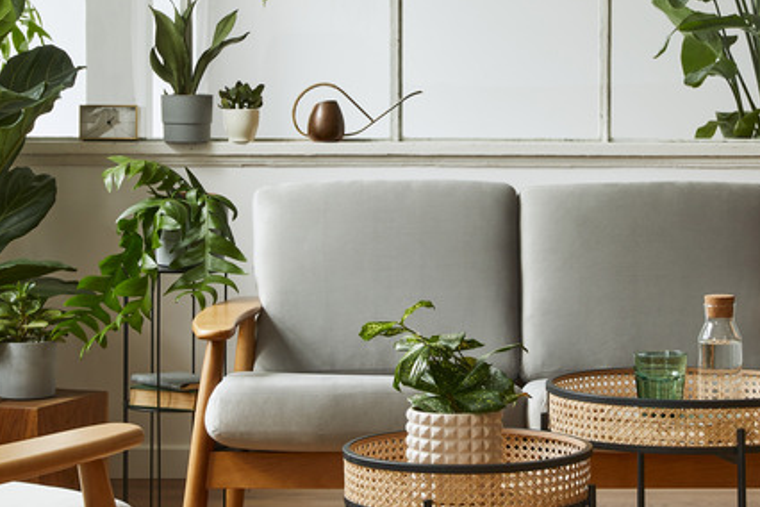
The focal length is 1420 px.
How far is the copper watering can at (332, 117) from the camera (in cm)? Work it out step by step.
Edges: (290, 119), (422, 91)
Actual size ≈ 38.2 cm
Apparent size = √((422 − 290)² + (119 − 91)²) = 135 px
Depth = focal length × actual size ÷ apparent size = 1420 × 38.2 ÷ 135 = 401.8 cm
